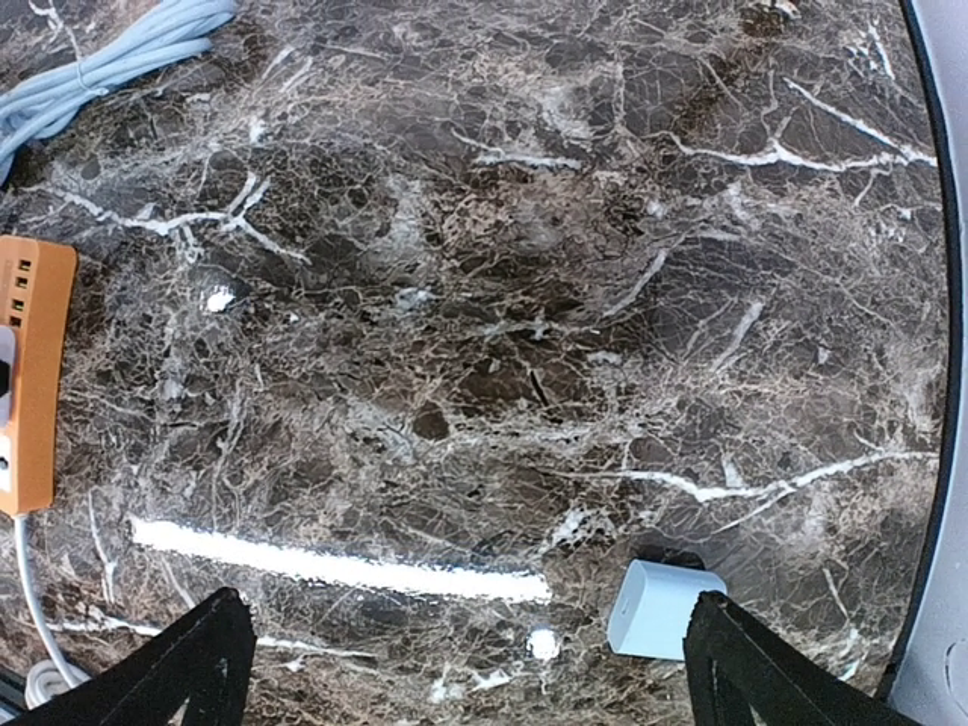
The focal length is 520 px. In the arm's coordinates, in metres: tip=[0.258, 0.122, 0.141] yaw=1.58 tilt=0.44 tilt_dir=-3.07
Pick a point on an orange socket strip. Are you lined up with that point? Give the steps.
Orange socket strip: at (38, 271)
Where the gripper would land: (482, 481)
Offset right in the picture ≈ -0.237 m
Offset up in the picture ≈ 0.103 m
Picture right, in the arm's axes = (cos(yaw), sin(yaw)) = (cos(1.58), sin(1.58)) = (-0.009, 1.000)
Picture up, in the arm's axes = (-sin(yaw), cos(yaw)) = (-1.000, -0.009)
Move = offset right · picture right + offset up · picture up = -0.237 · (-0.009, 1.000) + 0.103 · (-1.000, -0.009) = (-0.101, -0.238) m
New position = tip + move = (0.258, 0.122) + (-0.101, -0.238) = (0.157, -0.116) m
Length of the move = √((-0.101)² + (-0.238)²) = 0.259 m
Lined up (within 0.02 m)? 0.259 ≥ 0.02, so no
